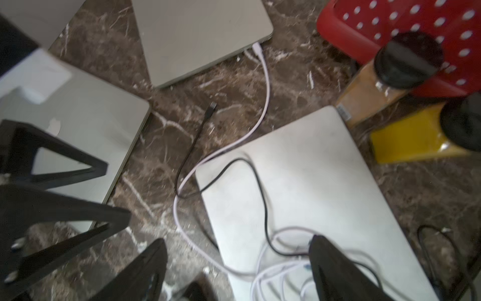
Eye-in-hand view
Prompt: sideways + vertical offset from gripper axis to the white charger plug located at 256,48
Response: 2.3 centimeters to the right / 10.2 centimeters up

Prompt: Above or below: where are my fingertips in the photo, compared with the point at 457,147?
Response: below

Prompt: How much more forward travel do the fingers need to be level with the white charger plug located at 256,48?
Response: 23.5 centimeters

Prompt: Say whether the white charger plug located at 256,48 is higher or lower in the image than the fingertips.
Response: higher

